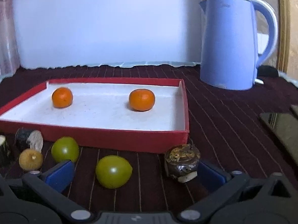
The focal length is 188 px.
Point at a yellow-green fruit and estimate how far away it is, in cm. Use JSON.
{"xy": [113, 171], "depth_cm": 16.4}
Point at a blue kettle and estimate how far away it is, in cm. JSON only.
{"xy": [229, 41], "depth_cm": 37.2}
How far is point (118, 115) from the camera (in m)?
0.31
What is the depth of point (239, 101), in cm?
34.1
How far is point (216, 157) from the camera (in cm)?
20.2
